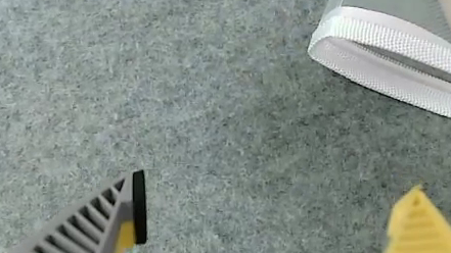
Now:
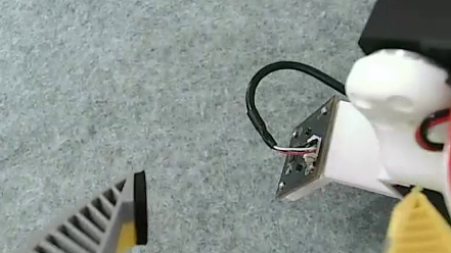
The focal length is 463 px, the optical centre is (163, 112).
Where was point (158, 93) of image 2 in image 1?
[60, 47]
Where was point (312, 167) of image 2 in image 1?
moved
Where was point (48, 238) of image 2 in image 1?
on the gripper
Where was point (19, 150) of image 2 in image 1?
out of view
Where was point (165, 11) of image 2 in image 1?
out of view
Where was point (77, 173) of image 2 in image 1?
out of view
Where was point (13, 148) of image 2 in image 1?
out of view
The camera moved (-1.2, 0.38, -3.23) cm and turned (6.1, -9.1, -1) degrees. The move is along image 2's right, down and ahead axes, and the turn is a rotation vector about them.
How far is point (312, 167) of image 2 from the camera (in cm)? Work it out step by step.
Same point in image 1: it moved, so can't triangulate
Depth ≈ 18.5 cm
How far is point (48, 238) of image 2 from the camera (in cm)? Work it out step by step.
Same point in image 1: it moves with the camera, so can't triangulate
Depth ≈ 10.1 cm
